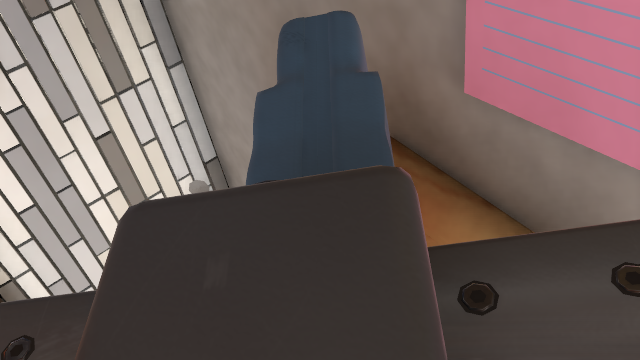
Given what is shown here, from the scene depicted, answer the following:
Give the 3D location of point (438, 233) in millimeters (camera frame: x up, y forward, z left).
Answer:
(-22, 231, -48)

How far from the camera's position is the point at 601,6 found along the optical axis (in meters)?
0.153

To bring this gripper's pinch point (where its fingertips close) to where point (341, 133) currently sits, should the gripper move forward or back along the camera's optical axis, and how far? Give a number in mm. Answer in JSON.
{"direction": "back", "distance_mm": 46}

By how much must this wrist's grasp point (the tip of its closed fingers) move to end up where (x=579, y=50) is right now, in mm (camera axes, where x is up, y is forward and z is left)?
(5, 11, -74)

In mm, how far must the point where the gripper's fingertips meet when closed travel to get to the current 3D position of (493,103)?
79

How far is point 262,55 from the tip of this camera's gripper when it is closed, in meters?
0.191

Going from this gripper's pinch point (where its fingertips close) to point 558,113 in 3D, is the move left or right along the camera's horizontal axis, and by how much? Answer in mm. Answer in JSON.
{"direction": "right", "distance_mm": 75}

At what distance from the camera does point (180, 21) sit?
0.414 metres

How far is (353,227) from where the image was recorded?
5.1cm

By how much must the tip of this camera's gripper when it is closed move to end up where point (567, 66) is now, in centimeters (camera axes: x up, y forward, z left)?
(0.2, 1.7, -7.3)

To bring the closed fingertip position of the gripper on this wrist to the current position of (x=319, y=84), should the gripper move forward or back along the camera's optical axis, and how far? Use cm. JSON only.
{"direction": "back", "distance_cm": 3.2}

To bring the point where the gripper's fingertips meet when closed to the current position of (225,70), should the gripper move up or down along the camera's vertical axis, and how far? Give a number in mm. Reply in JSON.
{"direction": "up", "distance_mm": 44}

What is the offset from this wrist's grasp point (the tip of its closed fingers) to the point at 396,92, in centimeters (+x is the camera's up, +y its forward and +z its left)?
(0.6, 9.7, -3.2)

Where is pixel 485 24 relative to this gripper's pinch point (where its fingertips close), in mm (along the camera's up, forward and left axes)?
(19, 33, -53)

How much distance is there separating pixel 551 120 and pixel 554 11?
0.125 ft

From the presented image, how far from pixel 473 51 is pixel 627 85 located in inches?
2.14

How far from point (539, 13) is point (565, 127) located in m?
0.039

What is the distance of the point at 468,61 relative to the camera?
203 millimetres

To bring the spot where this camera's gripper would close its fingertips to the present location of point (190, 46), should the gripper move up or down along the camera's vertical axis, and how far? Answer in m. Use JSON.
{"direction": "up", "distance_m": 0.067}

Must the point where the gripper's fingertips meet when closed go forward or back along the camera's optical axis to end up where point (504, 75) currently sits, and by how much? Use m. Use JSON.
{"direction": "forward", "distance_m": 0.039}
